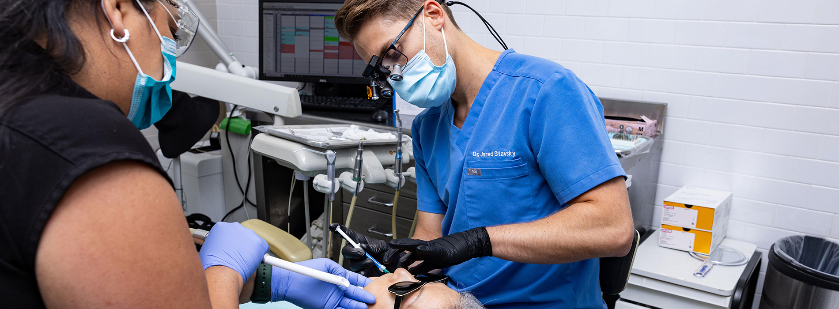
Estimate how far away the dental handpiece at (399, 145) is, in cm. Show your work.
Endpoints: (397, 109), (399, 190)
Physical size: about 30.3 cm
Apparent size = sqrt((399 - 397)^2 + (190 - 109)^2) = 81 px
Focal length: about 500 px
Depth = focal length * physical size / apparent size = 500 * 30.3 / 81 = 187.0 cm
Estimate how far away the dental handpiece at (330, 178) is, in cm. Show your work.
Endpoints: (330, 150), (330, 201)
Physical size: about 17.6 cm
Apparent size = 201 - 150 = 51 px
Depth = focal length * physical size / apparent size = 500 * 17.6 / 51 = 172.5 cm
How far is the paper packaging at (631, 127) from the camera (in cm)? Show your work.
Endpoints: (604, 120), (656, 127)
Physical size: about 24.6 cm
Apparent size = sqrt((656 - 604)^2 + (127 - 120)^2) = 52 px
Depth = focal length * physical size / apparent size = 500 * 24.6 / 52 = 236.5 cm
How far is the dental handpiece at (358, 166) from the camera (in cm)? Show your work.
Endpoints: (358, 143), (357, 195)
Physical size: about 18.0 cm
Apparent size = sqrt((358 - 357)^2 + (195 - 143)^2) = 52 px
Depth = focal length * physical size / apparent size = 500 * 18.0 / 52 = 173.1 cm
